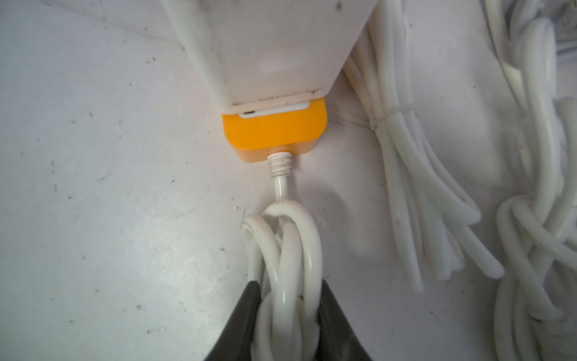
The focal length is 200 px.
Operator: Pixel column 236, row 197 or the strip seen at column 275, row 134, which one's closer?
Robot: the strip seen at column 275, row 134
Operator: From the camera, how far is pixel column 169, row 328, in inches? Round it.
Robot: about 4 in
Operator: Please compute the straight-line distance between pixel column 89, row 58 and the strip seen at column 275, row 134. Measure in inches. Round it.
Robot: about 5 in
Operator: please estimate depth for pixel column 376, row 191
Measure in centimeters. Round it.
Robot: about 13 cm
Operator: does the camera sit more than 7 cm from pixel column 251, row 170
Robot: yes
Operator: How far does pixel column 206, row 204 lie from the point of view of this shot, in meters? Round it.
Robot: about 0.12 m
